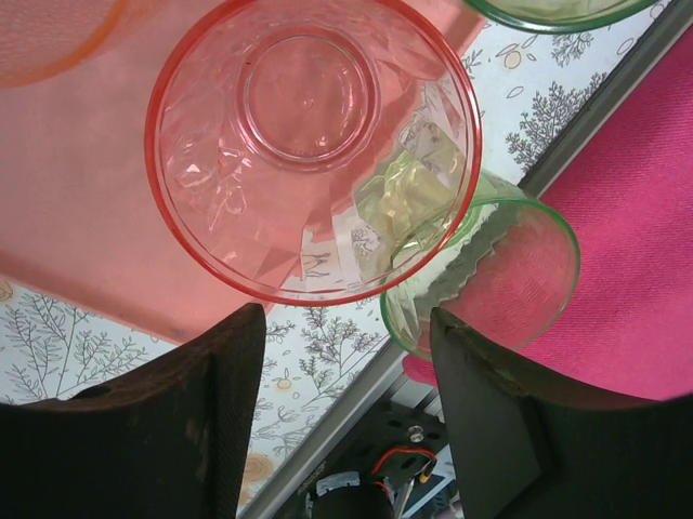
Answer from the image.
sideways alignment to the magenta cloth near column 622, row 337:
Right: 0.14 m
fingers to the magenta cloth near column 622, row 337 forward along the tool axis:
0.03 m
